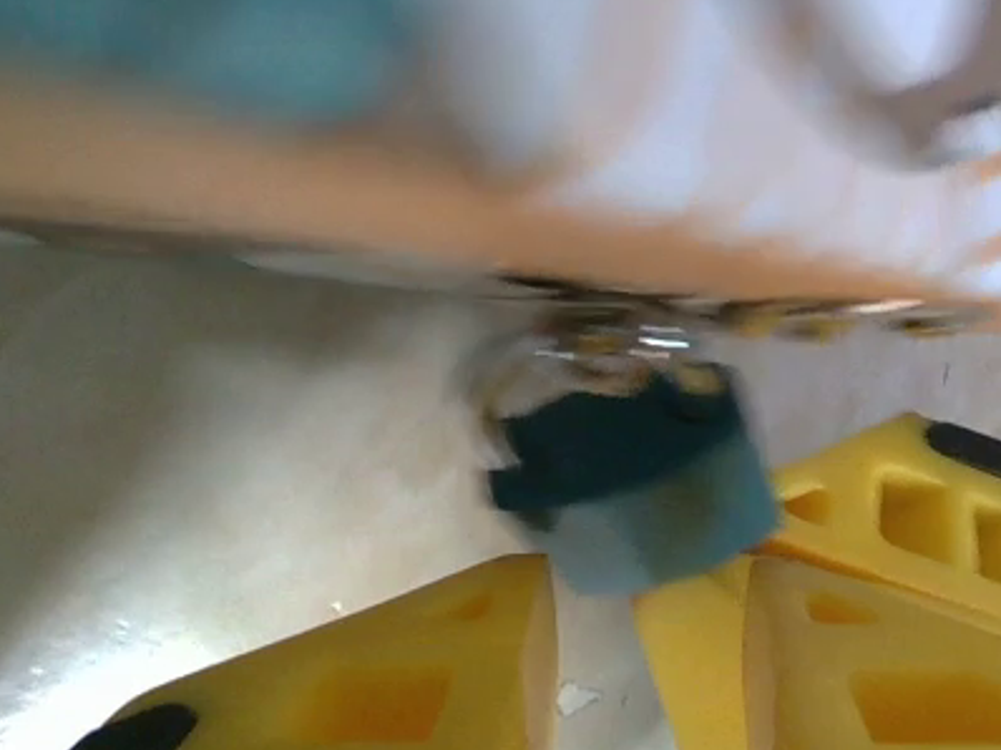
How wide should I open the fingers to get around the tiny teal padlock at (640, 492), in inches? about 0.9 inches
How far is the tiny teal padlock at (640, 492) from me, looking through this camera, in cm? about 8.7 centimetres
